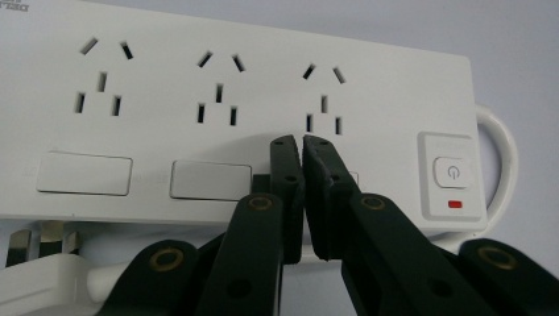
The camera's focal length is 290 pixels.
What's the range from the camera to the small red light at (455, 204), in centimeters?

It's roughly 12.2 cm from the lens.

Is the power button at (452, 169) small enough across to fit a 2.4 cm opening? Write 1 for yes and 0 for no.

1

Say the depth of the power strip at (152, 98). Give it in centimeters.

Around 11.0 cm.

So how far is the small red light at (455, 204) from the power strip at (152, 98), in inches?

~5.2 in

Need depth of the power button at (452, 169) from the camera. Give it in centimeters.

It's roughly 12.4 cm from the lens.

